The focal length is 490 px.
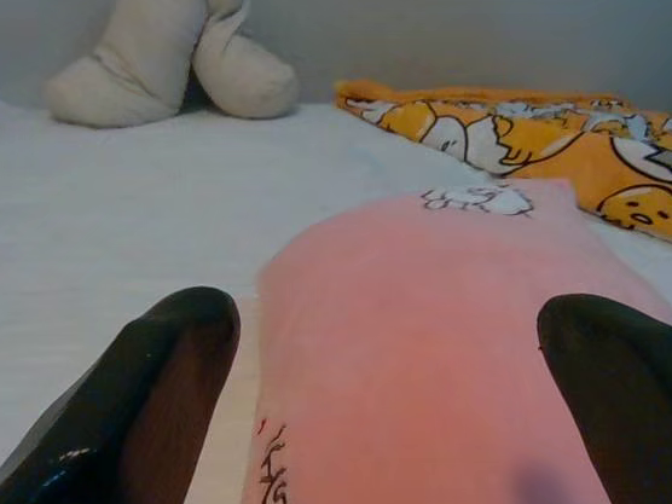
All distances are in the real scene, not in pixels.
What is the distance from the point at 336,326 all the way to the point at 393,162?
25.63 inches

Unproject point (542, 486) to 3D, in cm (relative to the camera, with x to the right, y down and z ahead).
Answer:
(6.3, 7.2, 14.8)

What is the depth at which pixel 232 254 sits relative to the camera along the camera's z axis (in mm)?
542

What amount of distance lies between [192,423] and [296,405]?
108 millimetres

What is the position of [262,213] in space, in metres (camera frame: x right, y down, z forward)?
(-0.092, -0.048, 0.637)

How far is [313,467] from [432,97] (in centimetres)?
113.7

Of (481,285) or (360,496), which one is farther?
(481,285)

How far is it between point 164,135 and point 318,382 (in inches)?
32.01

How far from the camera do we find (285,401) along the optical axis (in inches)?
7.45

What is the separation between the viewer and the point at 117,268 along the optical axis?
1.656 feet

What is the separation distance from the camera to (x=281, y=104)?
102.1 centimetres

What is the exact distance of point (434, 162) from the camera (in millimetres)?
846

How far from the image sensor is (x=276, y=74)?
3.275ft

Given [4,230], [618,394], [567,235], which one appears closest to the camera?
[618,394]

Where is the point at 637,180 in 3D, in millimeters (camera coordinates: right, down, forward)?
(393, -93, 635)

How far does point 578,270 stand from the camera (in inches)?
10.25

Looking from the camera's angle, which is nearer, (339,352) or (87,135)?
(339,352)

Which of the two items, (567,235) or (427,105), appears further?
(427,105)

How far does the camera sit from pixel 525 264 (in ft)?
0.851

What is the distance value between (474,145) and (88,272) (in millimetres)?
625

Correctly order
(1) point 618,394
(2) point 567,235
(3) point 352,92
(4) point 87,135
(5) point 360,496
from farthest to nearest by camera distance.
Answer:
(3) point 352,92, (4) point 87,135, (2) point 567,235, (5) point 360,496, (1) point 618,394

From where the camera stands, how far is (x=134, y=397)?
0.064 metres

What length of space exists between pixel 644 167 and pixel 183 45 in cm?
81.9
